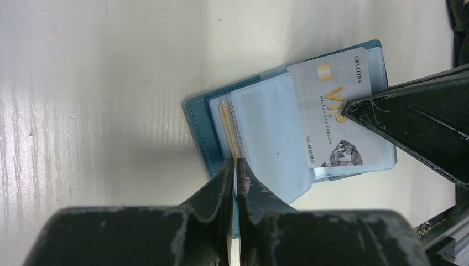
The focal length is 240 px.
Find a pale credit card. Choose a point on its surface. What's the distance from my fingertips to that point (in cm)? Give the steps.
Where the fingertips would meet: pixel (235, 163), depth ≈ 14.9 cm
Pale credit card: pixel (331, 77), depth ≈ 16.5 cm
Ahead = object depth − fingertip depth = 16.5 − 14.9 = 1.6 cm
Right of the fingertips ≈ 6.7 cm
Down from the fingertips ≈ -5.7 cm
Straight-line distance = √(ahead² + right² + down²) = √(1.6² + 6.7² + (-5.7)²) = 8.9 cm
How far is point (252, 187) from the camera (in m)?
0.09
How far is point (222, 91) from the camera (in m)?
0.15
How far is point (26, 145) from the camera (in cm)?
10.5
